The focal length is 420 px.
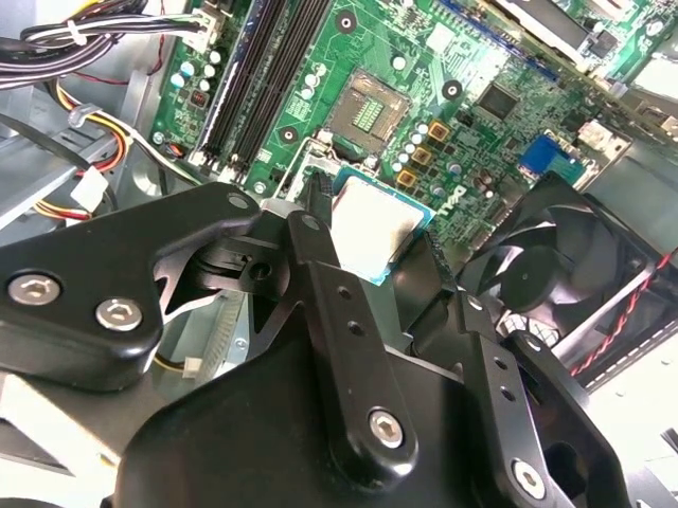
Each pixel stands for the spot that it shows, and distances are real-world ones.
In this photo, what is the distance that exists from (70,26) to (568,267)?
0.254 m

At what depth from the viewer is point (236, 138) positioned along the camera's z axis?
273 mm

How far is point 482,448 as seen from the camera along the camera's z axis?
0.233ft

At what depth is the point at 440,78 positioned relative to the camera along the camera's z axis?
0.254 meters

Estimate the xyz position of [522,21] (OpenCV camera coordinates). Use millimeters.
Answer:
(78, -96, 175)

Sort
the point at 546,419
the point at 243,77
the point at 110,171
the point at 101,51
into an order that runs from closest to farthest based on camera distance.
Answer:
the point at 546,419
the point at 101,51
the point at 243,77
the point at 110,171

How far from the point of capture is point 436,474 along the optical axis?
6.7 cm

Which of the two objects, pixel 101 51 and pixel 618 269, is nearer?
pixel 618 269

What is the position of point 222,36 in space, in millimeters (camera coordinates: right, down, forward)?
(-66, -123, 240)

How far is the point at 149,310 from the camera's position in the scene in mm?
66

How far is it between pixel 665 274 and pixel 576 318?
36 millimetres

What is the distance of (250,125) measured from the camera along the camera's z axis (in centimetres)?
26.5

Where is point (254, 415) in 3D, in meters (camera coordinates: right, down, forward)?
(-0.012, 0.024, 0.061)

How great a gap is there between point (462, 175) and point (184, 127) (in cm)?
18.8

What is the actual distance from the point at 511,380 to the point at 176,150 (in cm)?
24.6

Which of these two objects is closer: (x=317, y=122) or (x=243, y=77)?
(x=243, y=77)

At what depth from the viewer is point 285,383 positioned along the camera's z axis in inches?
2.69

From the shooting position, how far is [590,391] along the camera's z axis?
0.176 metres

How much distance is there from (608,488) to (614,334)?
0.103 meters

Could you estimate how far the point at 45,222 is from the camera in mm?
242

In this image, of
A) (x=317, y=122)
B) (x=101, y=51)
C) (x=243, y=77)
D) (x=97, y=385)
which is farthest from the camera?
(x=317, y=122)

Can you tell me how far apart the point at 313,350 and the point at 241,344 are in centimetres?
13.3

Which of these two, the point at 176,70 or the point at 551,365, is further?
the point at 176,70
